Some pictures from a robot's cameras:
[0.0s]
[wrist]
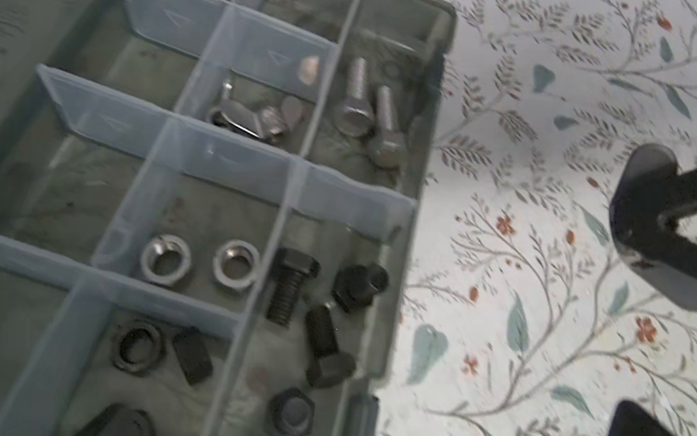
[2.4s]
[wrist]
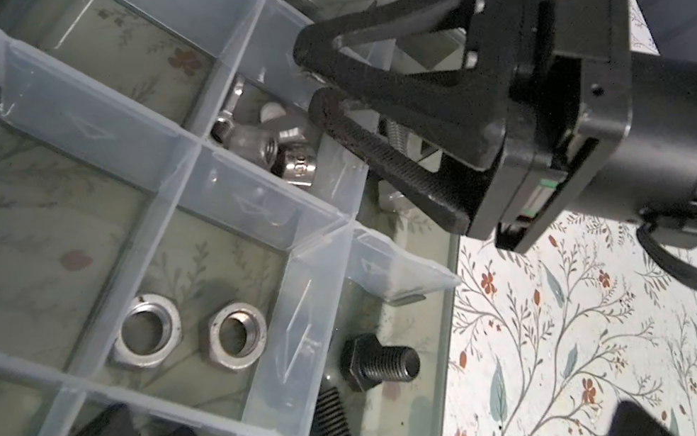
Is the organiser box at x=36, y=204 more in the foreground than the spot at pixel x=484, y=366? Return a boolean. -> True
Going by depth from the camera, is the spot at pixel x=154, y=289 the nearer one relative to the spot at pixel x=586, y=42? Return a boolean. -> False
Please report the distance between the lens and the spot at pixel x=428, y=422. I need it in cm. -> Its depth is about 20.0 cm.
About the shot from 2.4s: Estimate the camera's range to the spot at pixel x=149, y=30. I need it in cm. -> About 22.2 cm from the camera.
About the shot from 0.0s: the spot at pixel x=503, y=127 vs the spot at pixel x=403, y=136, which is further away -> The spot at pixel x=503, y=127 sits farther back.
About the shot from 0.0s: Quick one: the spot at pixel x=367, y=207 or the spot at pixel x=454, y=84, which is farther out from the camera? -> The spot at pixel x=454, y=84.
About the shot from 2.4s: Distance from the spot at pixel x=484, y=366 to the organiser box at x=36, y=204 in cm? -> It comes to 23.7 cm.
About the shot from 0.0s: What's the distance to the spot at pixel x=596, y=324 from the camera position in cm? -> Around 29.9 cm.
